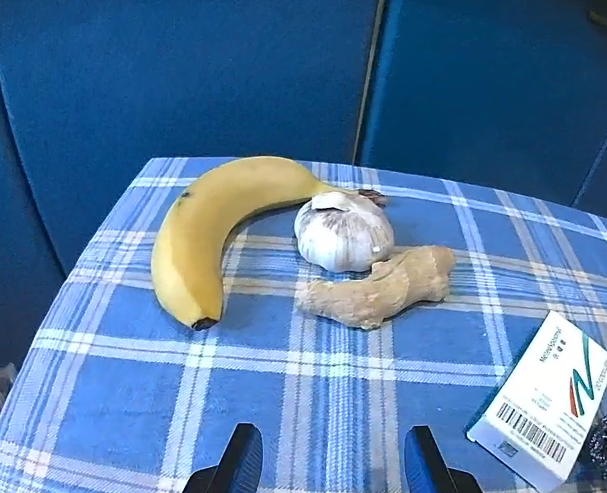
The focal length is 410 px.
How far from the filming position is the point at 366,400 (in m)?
0.17

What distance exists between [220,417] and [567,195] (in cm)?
72.3

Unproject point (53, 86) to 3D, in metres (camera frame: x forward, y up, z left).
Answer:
(0.320, 0.166, 0.238)

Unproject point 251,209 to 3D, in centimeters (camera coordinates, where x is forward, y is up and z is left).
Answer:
(25.3, 2.3, 3.2)

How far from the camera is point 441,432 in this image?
159 millimetres

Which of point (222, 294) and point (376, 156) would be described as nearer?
point (222, 294)

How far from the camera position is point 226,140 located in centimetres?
42.5

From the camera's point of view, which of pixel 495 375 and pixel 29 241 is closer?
pixel 495 375

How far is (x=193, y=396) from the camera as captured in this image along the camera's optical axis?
0.17 metres

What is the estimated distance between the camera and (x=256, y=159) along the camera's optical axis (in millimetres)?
263

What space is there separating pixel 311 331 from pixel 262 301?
3.2 cm

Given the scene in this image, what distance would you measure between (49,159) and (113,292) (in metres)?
0.25

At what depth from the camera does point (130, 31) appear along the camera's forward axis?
31.7cm

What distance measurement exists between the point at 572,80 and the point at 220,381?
0.60 meters

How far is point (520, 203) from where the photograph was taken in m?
0.31

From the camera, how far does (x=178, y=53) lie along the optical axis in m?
0.35

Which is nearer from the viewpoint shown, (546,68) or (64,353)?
(64,353)

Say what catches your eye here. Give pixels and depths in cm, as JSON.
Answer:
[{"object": "garlic bulb", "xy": [344, 232], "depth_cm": 21.6}, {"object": "ginger root", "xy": [380, 287], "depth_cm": 20.1}, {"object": "box", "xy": [540, 402], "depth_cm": 15.2}, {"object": "banana", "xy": [206, 234], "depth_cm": 21.6}]
